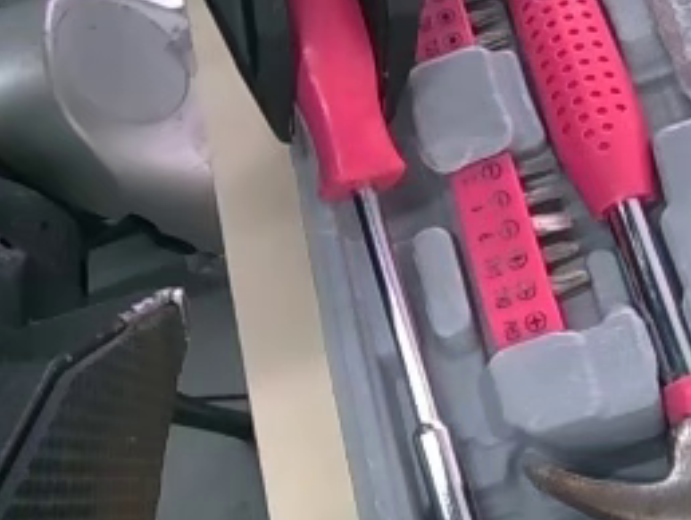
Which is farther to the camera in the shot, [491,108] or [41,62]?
[41,62]

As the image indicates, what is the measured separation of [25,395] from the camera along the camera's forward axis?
0.245ft

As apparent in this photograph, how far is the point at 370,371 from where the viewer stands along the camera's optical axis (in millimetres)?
241

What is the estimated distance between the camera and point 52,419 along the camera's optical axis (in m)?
0.073

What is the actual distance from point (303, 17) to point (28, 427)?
0.579 ft

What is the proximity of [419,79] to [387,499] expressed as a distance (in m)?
0.102

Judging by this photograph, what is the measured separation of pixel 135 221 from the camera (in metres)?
0.407

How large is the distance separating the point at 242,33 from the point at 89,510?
16.3 centimetres

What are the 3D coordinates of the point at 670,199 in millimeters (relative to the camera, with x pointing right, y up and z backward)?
(73, 13, -231)

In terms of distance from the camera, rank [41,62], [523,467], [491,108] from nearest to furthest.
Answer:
[523,467], [491,108], [41,62]

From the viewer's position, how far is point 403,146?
0.263 m

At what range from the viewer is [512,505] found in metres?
0.225

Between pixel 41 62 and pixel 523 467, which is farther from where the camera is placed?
pixel 41 62

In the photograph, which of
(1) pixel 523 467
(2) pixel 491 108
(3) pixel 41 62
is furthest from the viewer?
(3) pixel 41 62

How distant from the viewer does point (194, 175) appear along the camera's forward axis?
1.342 ft

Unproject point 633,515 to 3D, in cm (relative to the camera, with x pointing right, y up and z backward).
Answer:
(5.7, -5.1, -20.7)

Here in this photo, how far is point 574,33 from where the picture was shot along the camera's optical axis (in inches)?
9.93

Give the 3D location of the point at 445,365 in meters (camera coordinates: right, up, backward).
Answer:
(0.023, -0.024, -0.240)

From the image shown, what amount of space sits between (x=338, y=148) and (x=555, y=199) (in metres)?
0.053

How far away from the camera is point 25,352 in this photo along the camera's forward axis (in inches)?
3.18

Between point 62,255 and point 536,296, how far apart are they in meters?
0.198

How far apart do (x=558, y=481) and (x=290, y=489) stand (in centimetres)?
6.7
